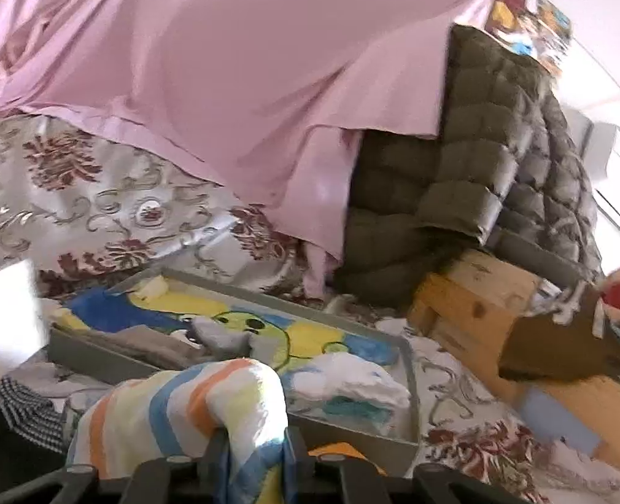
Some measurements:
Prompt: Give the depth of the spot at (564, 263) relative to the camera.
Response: Estimated at 0.751 metres.

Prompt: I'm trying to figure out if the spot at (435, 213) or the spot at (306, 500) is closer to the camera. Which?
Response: The spot at (306, 500).

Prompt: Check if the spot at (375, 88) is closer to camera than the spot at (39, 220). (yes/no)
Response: no

